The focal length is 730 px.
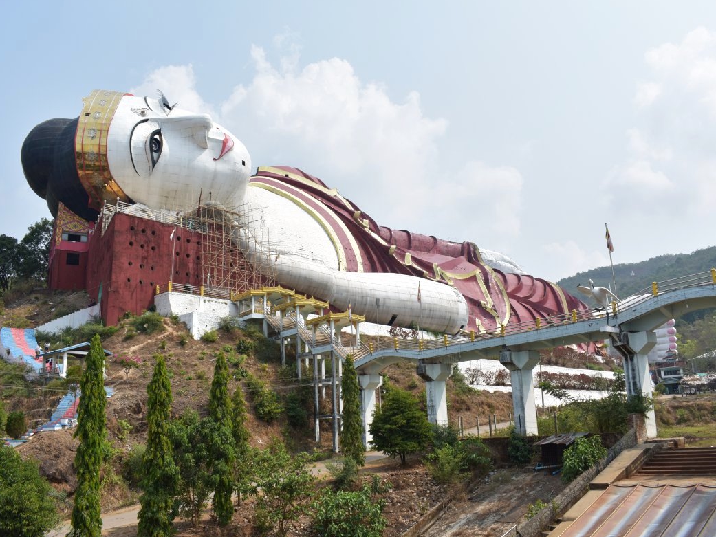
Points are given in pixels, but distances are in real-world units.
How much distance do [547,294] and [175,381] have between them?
117ft

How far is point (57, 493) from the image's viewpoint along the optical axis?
63.9 feet

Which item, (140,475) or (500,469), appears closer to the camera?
(140,475)

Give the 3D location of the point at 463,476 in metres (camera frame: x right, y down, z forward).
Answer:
(3.12, 6.17, 21.71)

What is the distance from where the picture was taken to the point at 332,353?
31573 mm

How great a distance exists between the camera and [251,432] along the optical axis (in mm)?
28614

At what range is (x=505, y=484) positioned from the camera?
21.3 m

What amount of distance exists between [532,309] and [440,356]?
94.4ft

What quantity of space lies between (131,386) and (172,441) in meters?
9.70

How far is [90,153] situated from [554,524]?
104ft

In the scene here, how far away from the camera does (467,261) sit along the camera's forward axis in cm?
5530

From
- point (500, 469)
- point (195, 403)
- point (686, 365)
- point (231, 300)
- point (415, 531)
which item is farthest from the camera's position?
point (686, 365)

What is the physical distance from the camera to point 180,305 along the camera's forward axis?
3608 centimetres

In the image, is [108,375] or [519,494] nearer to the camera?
[519,494]

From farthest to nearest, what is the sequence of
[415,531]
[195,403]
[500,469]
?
[195,403]
[500,469]
[415,531]

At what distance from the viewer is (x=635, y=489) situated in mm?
16072

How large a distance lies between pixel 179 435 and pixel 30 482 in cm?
366

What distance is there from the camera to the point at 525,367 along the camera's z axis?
25953 millimetres

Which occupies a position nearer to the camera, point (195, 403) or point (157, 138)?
point (195, 403)

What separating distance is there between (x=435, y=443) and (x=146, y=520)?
999 centimetres

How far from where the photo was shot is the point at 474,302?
51.5 metres

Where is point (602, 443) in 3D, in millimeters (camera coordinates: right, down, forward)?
(7089, 5092, 21206)

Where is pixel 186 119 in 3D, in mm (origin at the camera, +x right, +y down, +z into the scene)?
(-9263, -8072, 39710)
